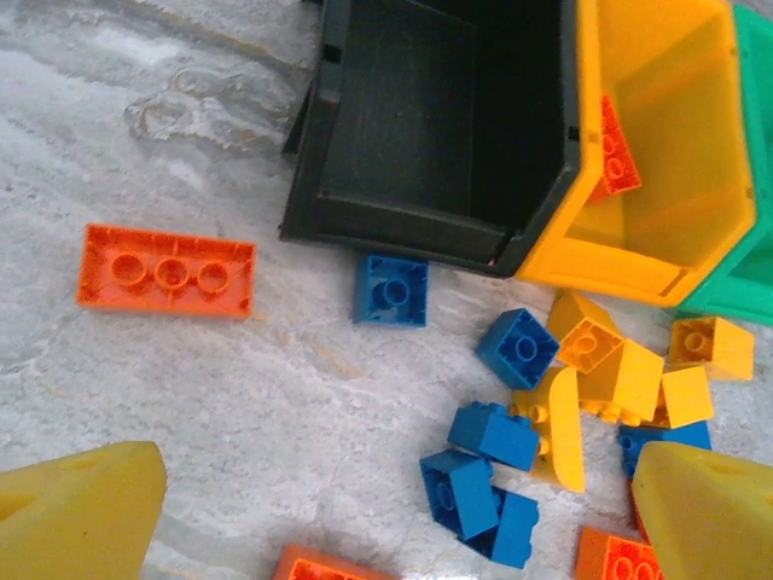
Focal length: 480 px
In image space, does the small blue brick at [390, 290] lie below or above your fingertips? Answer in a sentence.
The small blue brick at [390, 290] appears above the fingertips in the shot.
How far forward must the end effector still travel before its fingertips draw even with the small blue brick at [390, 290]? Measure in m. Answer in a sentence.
Moving straight along its axis, the tool tip reaches the level of the small blue brick at [390, 290] after 0.144m.
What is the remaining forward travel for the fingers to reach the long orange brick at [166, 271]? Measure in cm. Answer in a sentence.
Only counting the approach direction, the long orange brick at [166, 271] is forward of the fingertip plane by 10.8cm.
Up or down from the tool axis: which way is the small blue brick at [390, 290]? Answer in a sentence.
In the tool frame, the vertical direction toward the small blue brick at [390, 290] is down.
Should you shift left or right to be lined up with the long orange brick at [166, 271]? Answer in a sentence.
In the photo, the long orange brick at [166, 271] is found to the left of the gripper.
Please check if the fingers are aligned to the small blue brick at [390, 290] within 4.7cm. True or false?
true
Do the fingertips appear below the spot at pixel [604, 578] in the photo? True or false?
False.
